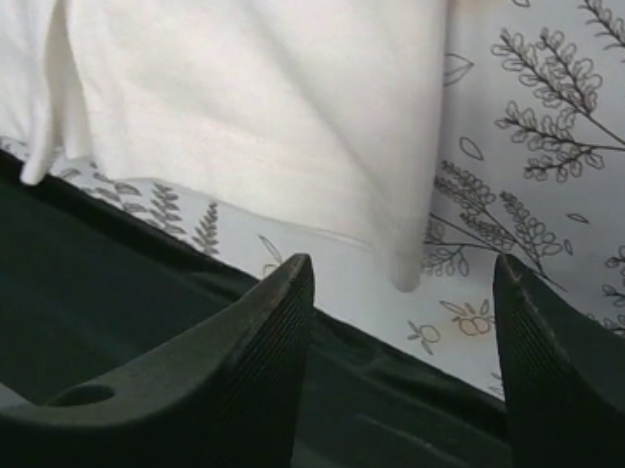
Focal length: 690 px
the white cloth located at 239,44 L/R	Left.
